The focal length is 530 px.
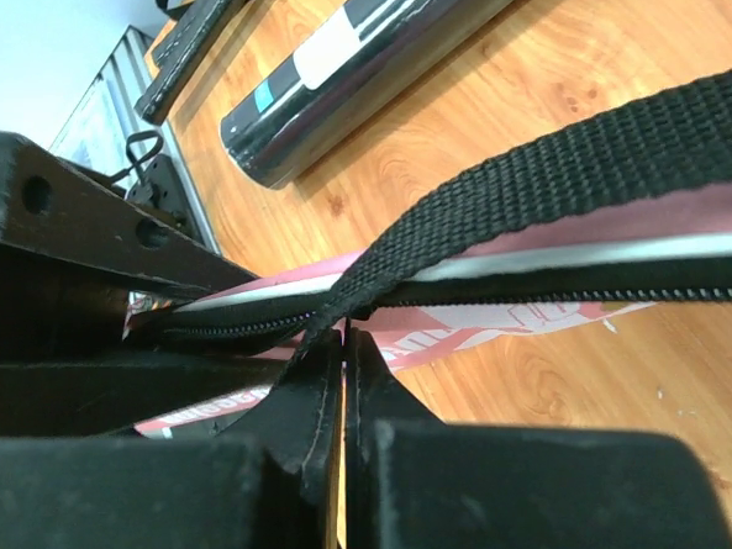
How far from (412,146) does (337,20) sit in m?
0.09

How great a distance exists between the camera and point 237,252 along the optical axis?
439mm

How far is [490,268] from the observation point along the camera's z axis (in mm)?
99

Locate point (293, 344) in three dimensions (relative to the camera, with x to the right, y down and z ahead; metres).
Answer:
(-0.021, 0.020, 0.149)

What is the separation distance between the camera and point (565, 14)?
306mm

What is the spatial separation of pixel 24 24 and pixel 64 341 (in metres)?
0.59

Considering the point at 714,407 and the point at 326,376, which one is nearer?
the point at 326,376

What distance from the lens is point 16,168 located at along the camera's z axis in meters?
0.10

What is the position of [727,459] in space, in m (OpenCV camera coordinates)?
(0.155, 0.080, 0.232)

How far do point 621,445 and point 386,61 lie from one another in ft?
1.04

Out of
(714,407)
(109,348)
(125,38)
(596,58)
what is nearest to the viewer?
(109,348)

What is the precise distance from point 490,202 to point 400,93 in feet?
0.98

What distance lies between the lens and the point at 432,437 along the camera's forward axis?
1.36 inches

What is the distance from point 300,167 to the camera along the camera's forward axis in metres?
0.38

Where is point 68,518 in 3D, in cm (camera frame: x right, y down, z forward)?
(-1.8, 1.5, 3.1)

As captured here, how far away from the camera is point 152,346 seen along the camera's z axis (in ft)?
0.48

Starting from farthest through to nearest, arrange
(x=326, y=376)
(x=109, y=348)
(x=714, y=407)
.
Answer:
(x=714, y=407), (x=109, y=348), (x=326, y=376)

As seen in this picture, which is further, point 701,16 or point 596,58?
point 596,58

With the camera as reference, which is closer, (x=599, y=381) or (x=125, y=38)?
(x=599, y=381)

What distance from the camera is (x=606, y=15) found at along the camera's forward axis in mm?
293

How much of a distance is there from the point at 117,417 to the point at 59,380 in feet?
0.06

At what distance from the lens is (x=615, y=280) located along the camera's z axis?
9.2 cm
